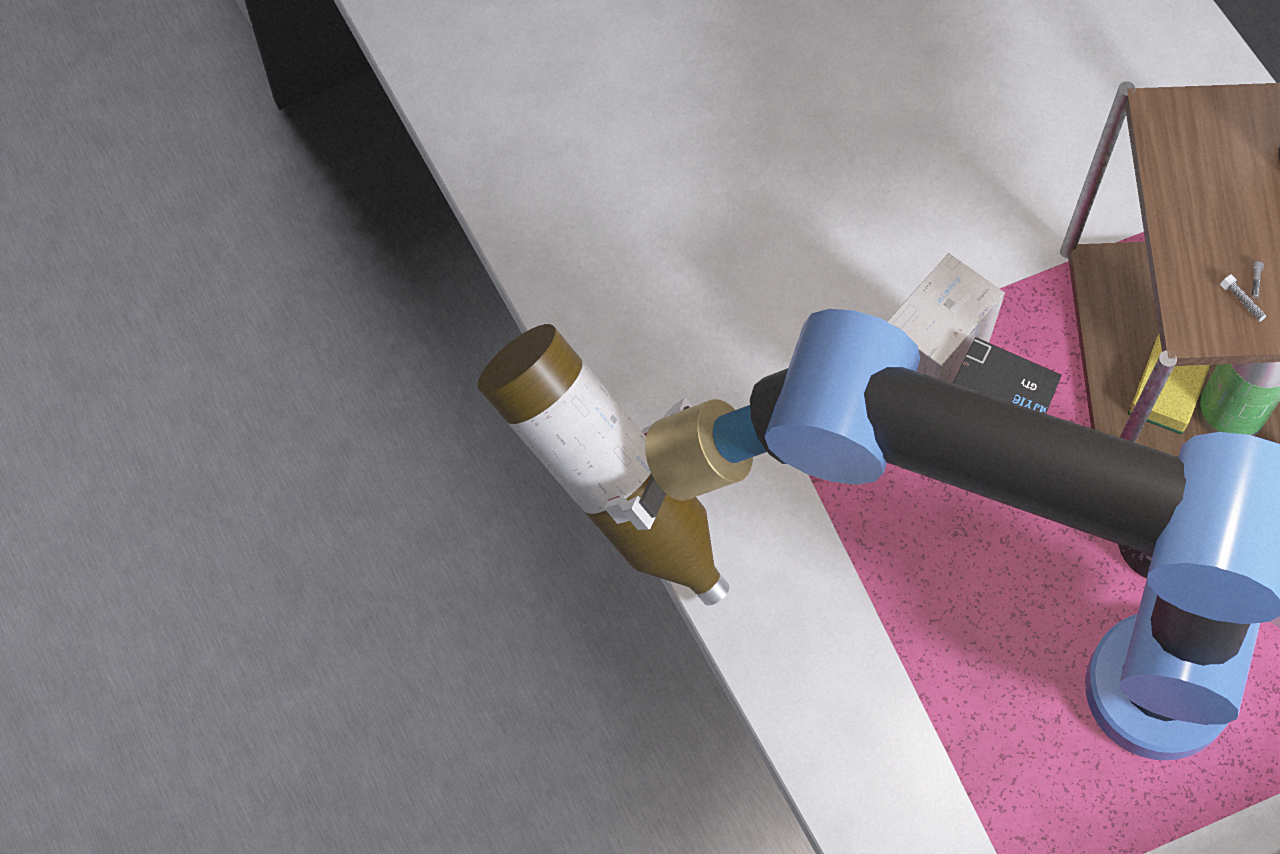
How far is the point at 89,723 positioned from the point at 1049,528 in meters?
1.458

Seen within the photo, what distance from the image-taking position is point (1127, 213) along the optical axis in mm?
2246

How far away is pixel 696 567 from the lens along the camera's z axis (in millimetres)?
2020

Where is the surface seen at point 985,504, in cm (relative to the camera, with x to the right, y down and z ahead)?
(33.6, 7.5, 211.7)

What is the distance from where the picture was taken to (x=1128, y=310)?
2.183 metres

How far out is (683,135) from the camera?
90.02 inches

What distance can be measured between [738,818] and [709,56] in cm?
108.4

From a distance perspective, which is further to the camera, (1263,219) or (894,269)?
(894,269)

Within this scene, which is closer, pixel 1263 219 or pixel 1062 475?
pixel 1062 475

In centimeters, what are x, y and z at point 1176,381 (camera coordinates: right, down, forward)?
(52.2, -4.4, 211.9)

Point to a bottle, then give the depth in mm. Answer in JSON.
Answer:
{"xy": [597, 456], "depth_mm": 1945}

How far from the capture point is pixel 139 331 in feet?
10.482

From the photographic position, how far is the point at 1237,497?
1.634 meters

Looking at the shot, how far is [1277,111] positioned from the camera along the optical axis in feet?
6.352

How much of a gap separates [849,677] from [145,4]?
1914 mm

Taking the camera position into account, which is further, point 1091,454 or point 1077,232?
point 1077,232

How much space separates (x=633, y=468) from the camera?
1.961m

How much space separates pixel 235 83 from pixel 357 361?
522mm
